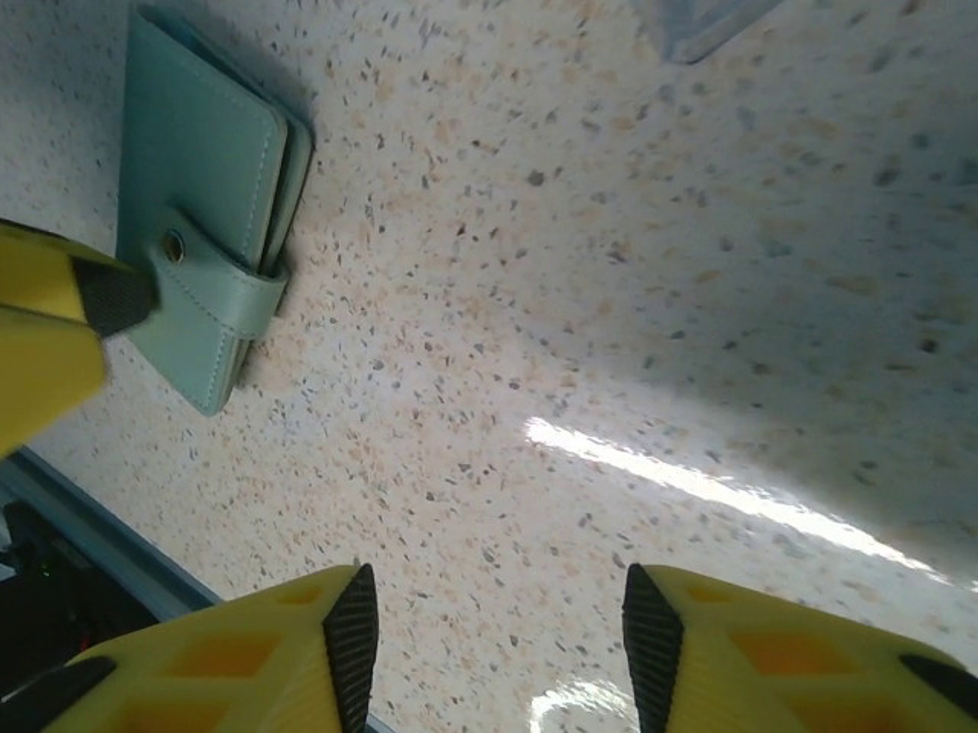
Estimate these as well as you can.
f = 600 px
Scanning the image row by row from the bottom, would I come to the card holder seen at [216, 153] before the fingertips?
no
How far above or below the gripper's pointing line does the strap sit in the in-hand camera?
1.6 cm up
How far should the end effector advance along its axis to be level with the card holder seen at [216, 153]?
about 10.6 cm
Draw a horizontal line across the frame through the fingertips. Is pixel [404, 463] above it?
yes
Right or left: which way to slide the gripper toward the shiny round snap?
left
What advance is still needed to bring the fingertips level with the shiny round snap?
about 11.0 cm
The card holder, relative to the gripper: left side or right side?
left
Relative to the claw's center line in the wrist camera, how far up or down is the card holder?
5.4 cm up
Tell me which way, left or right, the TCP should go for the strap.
left
